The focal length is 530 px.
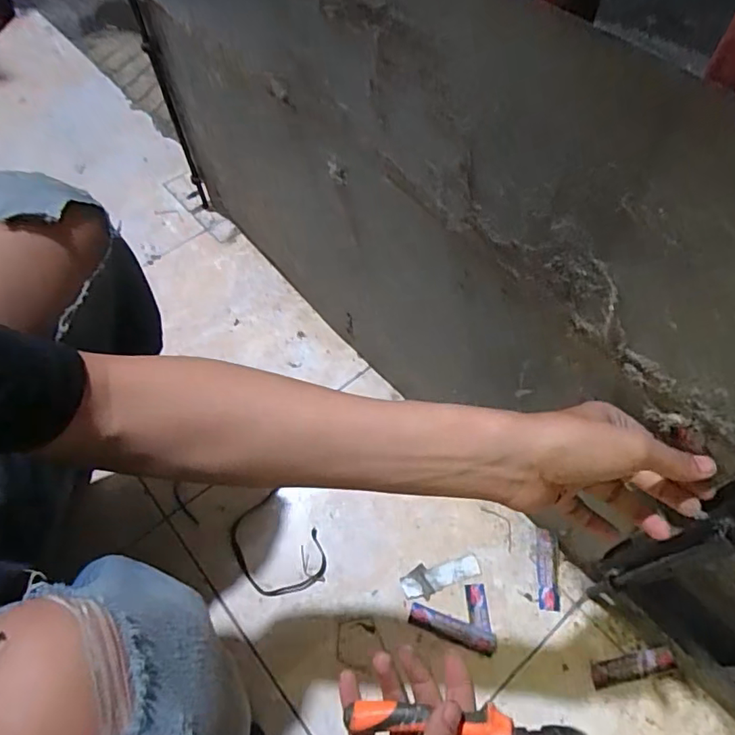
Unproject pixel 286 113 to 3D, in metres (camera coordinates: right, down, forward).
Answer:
(-0.081, -0.253, 0.531)

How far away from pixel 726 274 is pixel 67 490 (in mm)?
540

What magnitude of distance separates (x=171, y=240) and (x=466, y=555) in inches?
27.76

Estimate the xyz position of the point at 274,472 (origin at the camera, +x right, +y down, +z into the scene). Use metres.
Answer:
(-0.060, 0.068, 0.338)

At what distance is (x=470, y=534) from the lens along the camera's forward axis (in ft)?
2.152

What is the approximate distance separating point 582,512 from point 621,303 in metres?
0.165

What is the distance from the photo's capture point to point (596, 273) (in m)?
0.340

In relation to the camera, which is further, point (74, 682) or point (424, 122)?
point (424, 122)

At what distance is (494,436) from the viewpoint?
322mm

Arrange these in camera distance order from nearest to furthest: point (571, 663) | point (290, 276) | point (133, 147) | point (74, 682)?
point (74, 682) < point (571, 663) < point (290, 276) < point (133, 147)

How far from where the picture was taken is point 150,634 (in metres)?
0.204

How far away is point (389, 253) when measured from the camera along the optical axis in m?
0.550

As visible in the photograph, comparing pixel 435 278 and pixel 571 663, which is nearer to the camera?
pixel 435 278

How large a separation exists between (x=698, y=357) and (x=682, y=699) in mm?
462

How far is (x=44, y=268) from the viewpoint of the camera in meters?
0.381

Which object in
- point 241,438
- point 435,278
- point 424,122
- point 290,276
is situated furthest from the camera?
point 290,276

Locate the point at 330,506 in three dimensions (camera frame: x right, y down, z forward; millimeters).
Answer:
(-47, 176, 668)

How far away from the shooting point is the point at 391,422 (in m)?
0.329

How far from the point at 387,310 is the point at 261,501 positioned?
0.950ft

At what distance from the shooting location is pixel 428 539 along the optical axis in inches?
25.69

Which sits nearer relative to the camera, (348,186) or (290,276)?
(348,186)

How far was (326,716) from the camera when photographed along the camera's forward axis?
563mm

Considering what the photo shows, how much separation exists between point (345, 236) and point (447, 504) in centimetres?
35.3
